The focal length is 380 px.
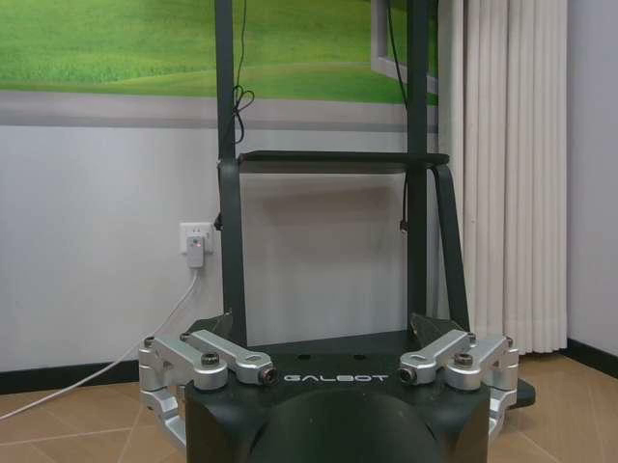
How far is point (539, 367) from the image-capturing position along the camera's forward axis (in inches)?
42.07

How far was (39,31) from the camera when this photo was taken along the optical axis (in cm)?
90.9

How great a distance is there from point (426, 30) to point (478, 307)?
771 millimetres

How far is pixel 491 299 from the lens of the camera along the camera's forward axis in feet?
3.48

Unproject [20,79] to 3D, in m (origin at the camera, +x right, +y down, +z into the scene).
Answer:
(-0.692, -0.379, 0.909)

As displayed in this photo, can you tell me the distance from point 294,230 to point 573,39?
964 mm

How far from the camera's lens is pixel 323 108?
1.07 meters

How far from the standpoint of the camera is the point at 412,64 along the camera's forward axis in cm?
101.2

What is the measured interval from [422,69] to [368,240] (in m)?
0.49

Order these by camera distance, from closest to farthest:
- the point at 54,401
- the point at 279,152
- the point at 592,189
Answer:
the point at 279,152
the point at 54,401
the point at 592,189

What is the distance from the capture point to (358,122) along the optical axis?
109.7 centimetres

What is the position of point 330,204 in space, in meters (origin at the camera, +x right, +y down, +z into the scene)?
(0.074, -0.087, 1.095)

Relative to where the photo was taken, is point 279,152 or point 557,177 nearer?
point 279,152

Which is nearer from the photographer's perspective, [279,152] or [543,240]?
[279,152]

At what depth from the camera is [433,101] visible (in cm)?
113.2

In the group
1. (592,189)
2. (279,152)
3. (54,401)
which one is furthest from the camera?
(592,189)

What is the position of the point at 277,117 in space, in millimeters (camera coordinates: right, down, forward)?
(-77, -328, 1048)

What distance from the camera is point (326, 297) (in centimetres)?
111.5

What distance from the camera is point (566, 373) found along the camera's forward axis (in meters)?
1.03

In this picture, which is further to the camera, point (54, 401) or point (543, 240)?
point (543, 240)

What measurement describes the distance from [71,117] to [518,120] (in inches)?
46.54

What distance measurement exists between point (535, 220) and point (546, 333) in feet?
1.10

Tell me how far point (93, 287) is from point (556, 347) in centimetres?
131.8
